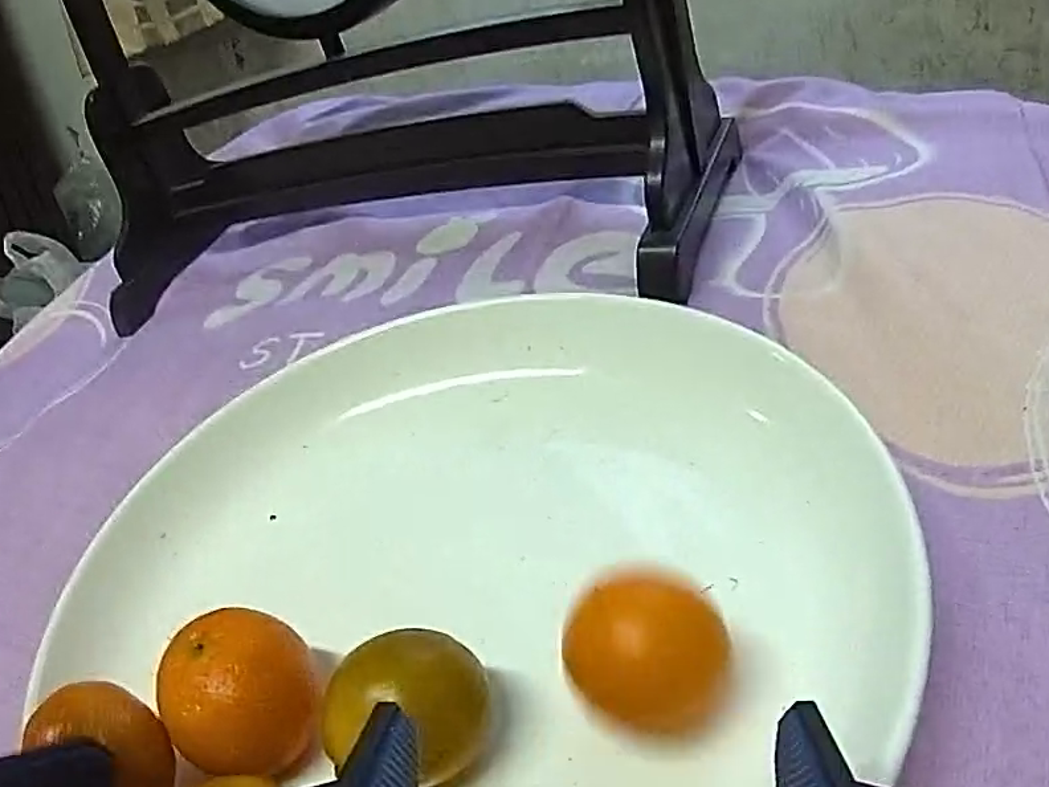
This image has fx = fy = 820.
If the camera photo were rotated 180 degrees, which side of the orange fruit at (643, 648) would the yellow fruit at (421, 672) appear on: right or left?
1. right
2. left
1
Suppose the orange fruit at (643, 648) got nudged directly away from the yellow fruit at (421, 672). Would it move to the left or right in the image?
1. left
2. right
2
